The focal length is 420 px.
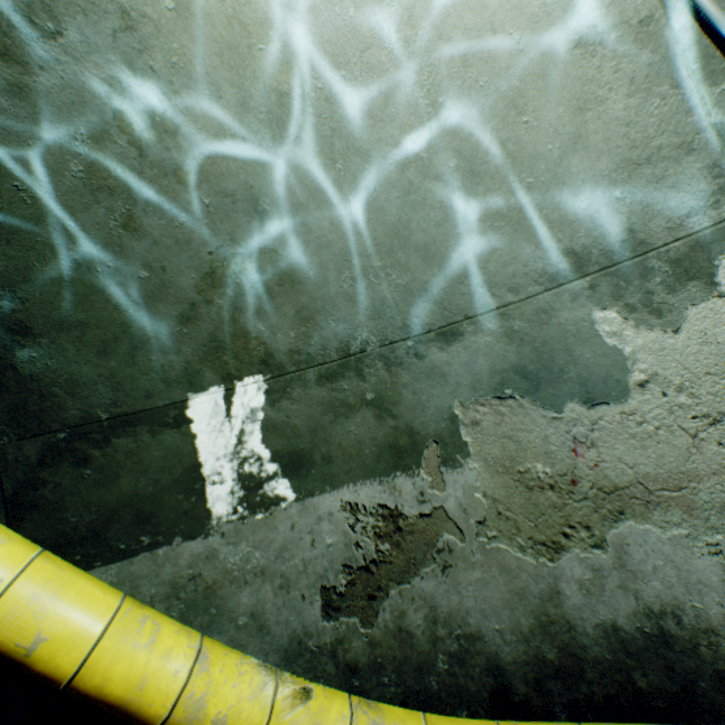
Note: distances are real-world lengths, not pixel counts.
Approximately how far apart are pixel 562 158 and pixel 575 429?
1.59 m

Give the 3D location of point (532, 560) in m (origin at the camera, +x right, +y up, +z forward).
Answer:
(1.09, -1.25, 2.75)

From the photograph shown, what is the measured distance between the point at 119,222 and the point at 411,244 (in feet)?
6.12

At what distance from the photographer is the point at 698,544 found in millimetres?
2332

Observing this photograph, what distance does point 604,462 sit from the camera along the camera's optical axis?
256cm

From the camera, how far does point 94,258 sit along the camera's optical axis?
266 centimetres

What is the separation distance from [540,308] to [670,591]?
5.68ft

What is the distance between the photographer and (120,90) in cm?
207

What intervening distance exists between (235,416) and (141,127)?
194 centimetres

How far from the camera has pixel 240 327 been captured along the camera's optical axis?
302 cm

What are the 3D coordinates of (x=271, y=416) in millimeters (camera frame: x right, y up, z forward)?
(-676, -396, 3124)

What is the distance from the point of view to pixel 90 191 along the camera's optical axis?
7.91 ft

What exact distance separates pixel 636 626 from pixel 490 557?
0.84m

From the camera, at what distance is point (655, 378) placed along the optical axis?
2.37 m

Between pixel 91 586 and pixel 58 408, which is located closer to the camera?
pixel 91 586

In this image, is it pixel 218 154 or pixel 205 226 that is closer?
pixel 218 154

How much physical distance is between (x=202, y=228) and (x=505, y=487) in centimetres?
262

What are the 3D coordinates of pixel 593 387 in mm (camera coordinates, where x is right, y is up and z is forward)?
(1394, -146, 2546)

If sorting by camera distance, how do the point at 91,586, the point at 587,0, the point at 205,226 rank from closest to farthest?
the point at 587,0
the point at 91,586
the point at 205,226

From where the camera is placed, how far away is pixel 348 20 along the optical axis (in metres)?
1.95

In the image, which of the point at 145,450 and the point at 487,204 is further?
the point at 145,450

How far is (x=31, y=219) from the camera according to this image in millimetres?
2437

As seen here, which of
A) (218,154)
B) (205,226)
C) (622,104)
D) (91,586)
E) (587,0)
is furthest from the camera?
(205,226)
